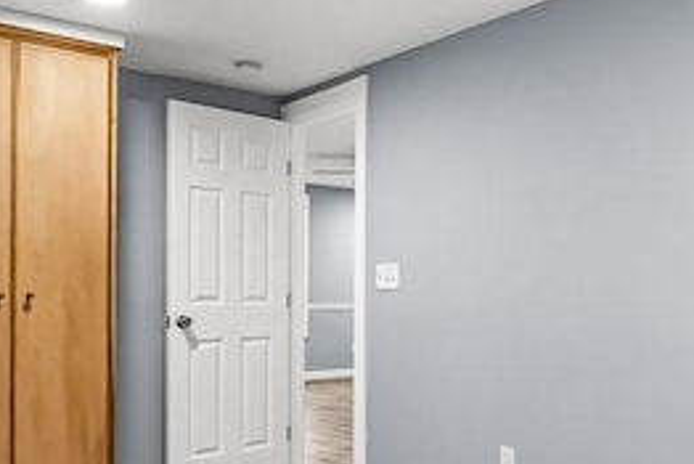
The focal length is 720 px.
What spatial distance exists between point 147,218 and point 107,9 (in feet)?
3.92

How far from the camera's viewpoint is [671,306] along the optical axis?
8.18 feet

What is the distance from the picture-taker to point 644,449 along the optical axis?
253cm

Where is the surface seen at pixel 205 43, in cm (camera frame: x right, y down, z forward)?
(-66, -90, 380)

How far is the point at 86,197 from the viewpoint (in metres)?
3.52

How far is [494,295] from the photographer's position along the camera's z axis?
127 inches

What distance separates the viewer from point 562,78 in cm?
300

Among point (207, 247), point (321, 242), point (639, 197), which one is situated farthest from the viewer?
point (321, 242)

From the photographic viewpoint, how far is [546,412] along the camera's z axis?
9.60 ft

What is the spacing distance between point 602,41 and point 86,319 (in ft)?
8.39

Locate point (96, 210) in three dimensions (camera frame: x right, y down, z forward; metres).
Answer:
(-1.12, -0.08, 3.54)

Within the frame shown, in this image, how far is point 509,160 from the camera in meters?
3.21

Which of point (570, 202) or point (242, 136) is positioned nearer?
point (570, 202)

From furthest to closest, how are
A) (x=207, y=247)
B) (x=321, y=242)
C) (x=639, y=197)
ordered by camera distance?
(x=321, y=242), (x=207, y=247), (x=639, y=197)

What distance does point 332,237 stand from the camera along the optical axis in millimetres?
9548

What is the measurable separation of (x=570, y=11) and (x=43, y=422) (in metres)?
2.87

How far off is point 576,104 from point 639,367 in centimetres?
109

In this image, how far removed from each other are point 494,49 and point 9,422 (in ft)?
8.81

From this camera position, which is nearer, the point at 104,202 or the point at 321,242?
the point at 104,202

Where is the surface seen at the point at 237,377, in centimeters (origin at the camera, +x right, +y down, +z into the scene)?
(-62, 87, 427)

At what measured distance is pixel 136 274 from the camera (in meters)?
4.13

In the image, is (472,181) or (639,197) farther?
(472,181)

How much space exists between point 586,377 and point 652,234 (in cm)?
63
